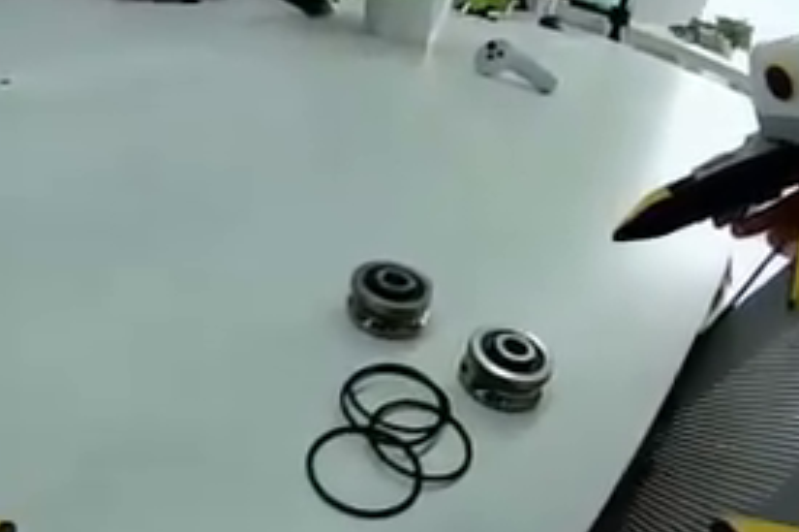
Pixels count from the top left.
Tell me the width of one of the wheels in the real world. 1.6 inches
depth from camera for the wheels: 10.4 inches
